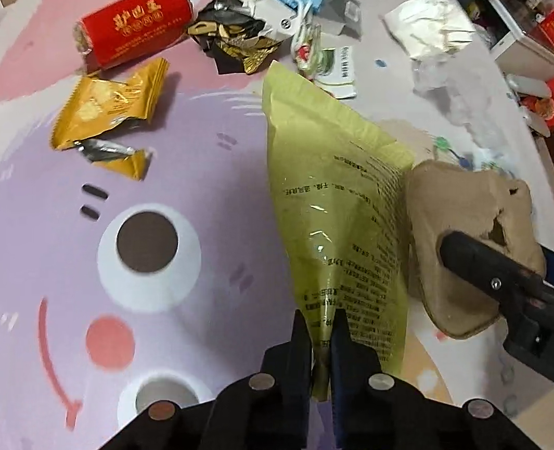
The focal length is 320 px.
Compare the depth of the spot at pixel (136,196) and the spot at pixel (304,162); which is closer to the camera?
The spot at pixel (304,162), it seems.
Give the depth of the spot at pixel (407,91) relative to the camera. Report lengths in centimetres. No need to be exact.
About 26 centimeters.
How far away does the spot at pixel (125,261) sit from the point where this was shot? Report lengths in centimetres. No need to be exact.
It's roughly 18 centimeters from the lens.
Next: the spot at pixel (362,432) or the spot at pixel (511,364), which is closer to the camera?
The spot at pixel (362,432) is in front.
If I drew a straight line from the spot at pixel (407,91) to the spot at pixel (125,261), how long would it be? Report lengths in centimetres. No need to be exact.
27 centimeters or so.
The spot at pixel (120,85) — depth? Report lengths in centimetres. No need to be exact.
The camera is 19 centimeters from the spot at pixel (120,85).
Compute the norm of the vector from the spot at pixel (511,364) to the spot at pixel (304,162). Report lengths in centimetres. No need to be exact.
The distance is about 25 centimeters.
